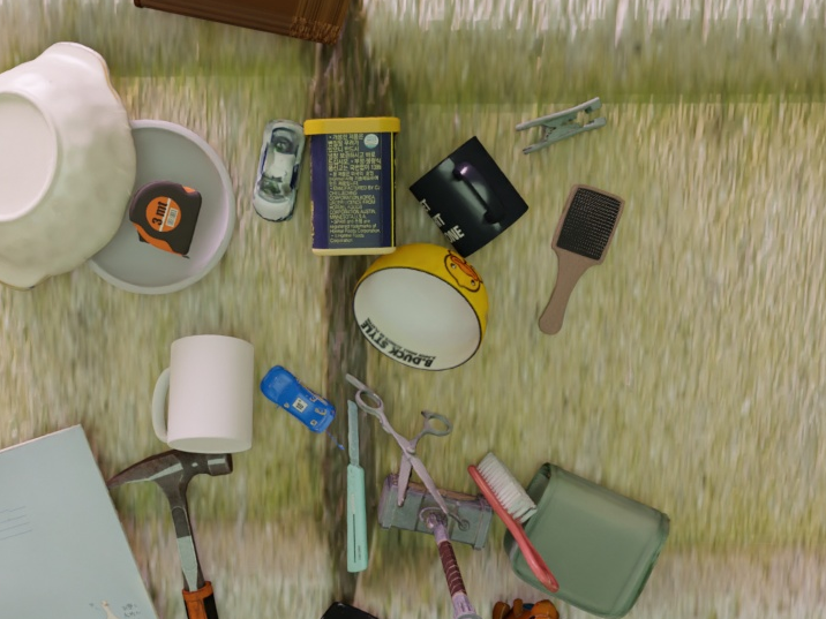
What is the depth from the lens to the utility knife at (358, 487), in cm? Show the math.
Edges: (356, 402), (354, 573)
True size across the view: about 16.0 cm
Size in the image = sqrt((356 - 354)^2 + (573 - 402)^2) = 171 px
Focal length: about 1060 px
Distance from the camera = focal length * true size / size in the image = 1060 * 16.0 / 171 = 99.2 cm
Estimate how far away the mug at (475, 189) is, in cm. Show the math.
Edges: (441, 160), (498, 236)
True size across the view: about 8.0 cm
Size in the image = sqrt((498 - 441)^2 + (236 - 160)^2) = 95 px
Distance from the camera = focal length * true size / size in the image = 1060 * 8.0 / 95 = 89.3 cm
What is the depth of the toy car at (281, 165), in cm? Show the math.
Edges: (286, 119), (269, 221)
True size across the view: about 9.1 cm
Size in the image = sqrt((286 - 269)^2 + (221 - 119)^2) = 103 px
Distance from the camera = focal length * true size / size in the image = 1060 * 9.1 / 103 = 93.7 cm
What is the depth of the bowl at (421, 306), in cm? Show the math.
Edges: (353, 306), (488, 306)
True size across the view: about 11.8 cm
Size in the image = 488 - 353 = 135 px
Distance from the camera = focal length * true size / size in the image = 1060 * 11.8 / 135 = 92.7 cm
